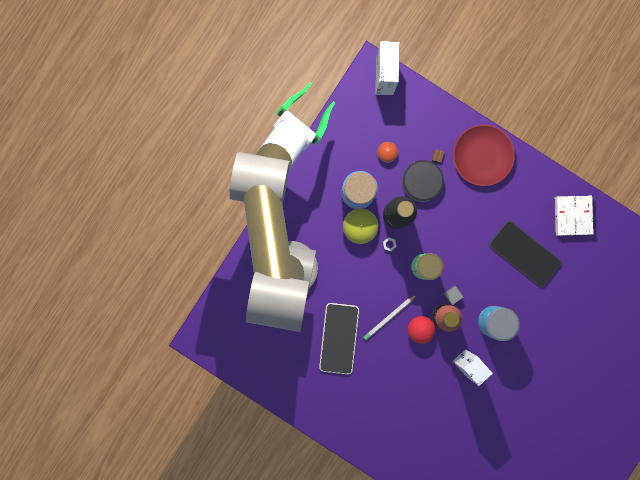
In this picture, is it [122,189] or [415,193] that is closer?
[415,193]

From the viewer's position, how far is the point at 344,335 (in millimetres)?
2266

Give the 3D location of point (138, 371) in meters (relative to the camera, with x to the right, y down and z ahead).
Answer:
(-0.498, 0.361, 2.989)

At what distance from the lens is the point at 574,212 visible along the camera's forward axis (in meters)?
2.26

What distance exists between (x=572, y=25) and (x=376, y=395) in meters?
1.31

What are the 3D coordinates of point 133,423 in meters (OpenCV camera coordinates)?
(-0.512, 0.503, 2.986)

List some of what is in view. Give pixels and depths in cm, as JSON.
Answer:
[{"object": "box", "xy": [472, 367], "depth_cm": 209.4}, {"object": "ball", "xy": [387, 152], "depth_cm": 224.1}]

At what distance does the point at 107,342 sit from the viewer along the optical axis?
2.99 metres

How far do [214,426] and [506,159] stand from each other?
1.20m

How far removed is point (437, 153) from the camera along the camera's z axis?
7.451ft

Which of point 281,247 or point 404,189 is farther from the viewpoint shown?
point 404,189

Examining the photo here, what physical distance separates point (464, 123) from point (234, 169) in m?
0.60

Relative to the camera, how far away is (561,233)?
2.25 meters

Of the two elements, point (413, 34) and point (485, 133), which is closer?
point (485, 133)

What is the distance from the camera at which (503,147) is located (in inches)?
89.53

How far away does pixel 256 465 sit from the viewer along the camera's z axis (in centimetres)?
298.3

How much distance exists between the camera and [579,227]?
2255mm

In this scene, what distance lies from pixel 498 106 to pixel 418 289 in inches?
36.04
